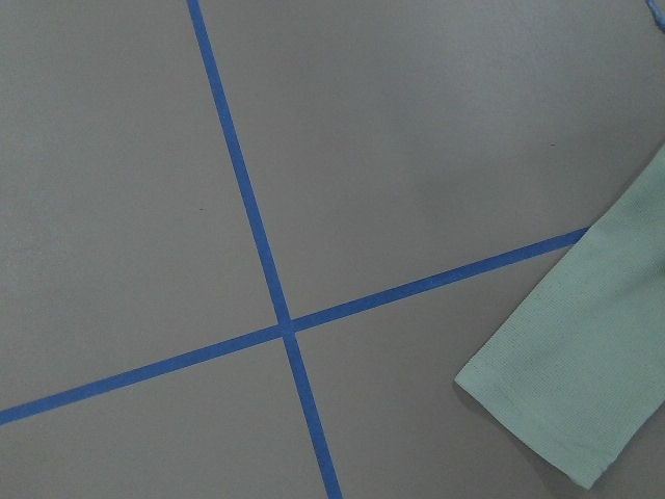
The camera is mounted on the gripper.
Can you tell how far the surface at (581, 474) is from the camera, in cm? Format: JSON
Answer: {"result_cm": 33.8}
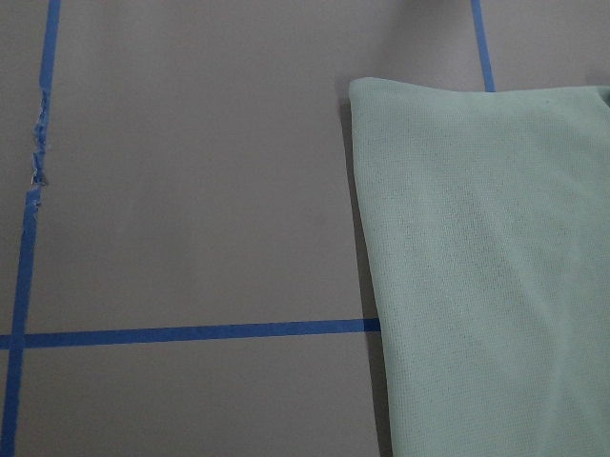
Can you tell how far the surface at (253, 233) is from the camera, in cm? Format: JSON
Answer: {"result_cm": 35.7}
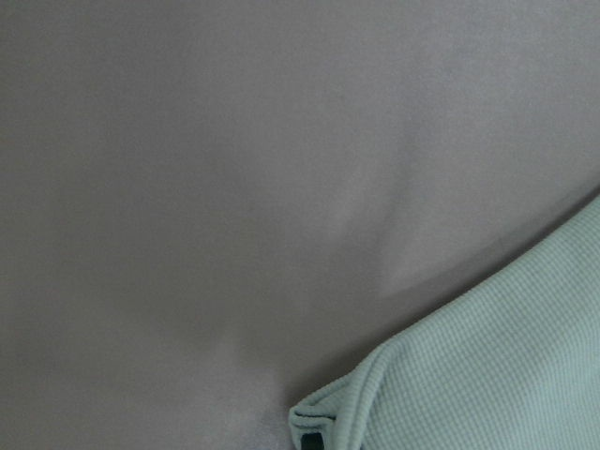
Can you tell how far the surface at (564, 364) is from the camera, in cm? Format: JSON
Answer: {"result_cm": 17.0}
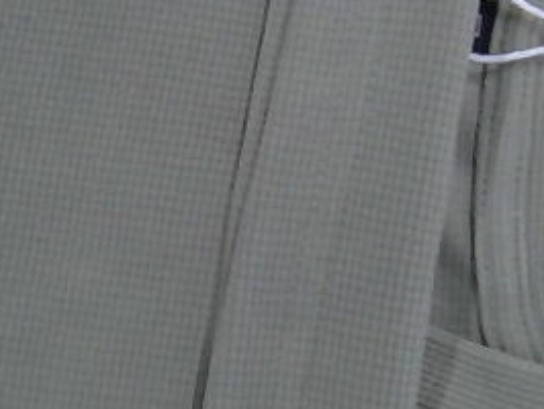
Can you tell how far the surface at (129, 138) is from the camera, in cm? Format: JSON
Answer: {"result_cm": 21.5}
